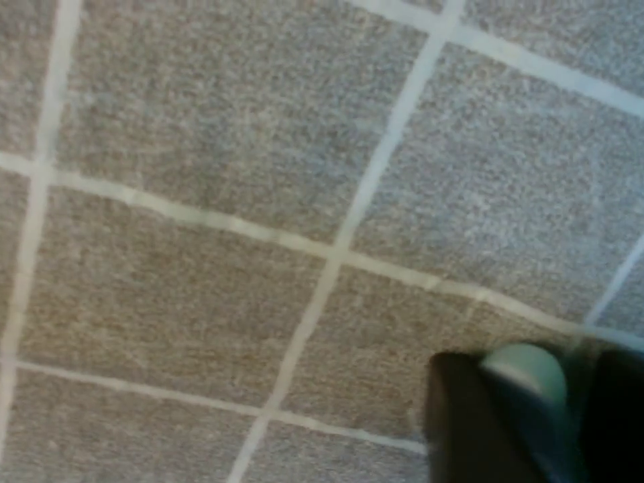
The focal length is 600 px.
Check whether the distance from the camera to pixel column 586, row 319 exceeds 0.2m. Reply YES or NO. NO.
At what distance from the camera does pixel column 192, row 157 appear (m)? 0.092m.
What's the distance from my viewpoint to pixel column 271, row 394 (m)? 0.120m.
Does pixel column 312, row 90 sit beyond the 0.037m mark from the camera? Reply YES or NO. YES.
